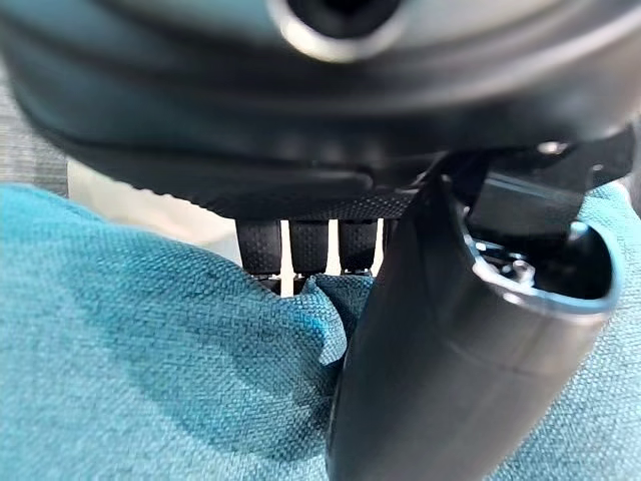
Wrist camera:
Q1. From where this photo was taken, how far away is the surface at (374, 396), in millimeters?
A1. 94 mm

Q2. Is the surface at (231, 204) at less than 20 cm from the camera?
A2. Yes

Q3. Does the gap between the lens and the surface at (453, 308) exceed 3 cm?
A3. Yes

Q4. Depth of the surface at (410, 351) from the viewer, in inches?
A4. 3.2 in

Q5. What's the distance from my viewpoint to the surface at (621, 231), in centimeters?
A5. 11.9 cm

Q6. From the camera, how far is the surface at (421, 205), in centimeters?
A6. 7.5 cm

